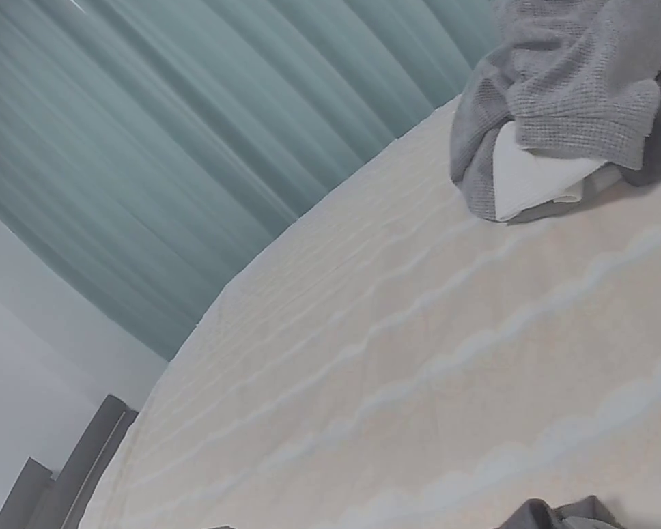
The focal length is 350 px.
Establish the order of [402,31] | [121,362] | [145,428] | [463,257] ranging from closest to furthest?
[463,257]
[145,428]
[402,31]
[121,362]

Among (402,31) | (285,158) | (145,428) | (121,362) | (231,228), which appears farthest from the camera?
(121,362)

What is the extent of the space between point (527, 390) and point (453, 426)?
41mm

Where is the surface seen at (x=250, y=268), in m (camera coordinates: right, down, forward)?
(-0.297, 0.010, 1.345)

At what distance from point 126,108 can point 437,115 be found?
1.451m

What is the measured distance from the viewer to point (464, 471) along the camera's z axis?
12.7 centimetres

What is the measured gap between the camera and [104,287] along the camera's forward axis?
7.431 feet

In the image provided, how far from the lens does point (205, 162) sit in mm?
1690

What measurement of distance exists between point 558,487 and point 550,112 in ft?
0.648

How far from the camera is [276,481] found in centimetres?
22.5

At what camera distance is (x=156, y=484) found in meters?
0.431

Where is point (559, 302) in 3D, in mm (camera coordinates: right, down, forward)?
(118, 15, 160)

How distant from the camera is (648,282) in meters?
0.126

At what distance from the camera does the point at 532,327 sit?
6.36 inches

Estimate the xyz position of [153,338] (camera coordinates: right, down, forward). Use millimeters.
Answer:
(-1282, 474, 2429)

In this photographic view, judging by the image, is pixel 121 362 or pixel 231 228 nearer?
pixel 231 228

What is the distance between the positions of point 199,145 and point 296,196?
1.694ft

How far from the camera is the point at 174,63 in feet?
4.831

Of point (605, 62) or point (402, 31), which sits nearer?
point (605, 62)

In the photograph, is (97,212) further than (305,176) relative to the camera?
Yes

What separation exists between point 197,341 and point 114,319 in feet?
5.841

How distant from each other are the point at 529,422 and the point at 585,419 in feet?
0.081

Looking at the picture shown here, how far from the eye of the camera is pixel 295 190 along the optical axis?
5.490 feet
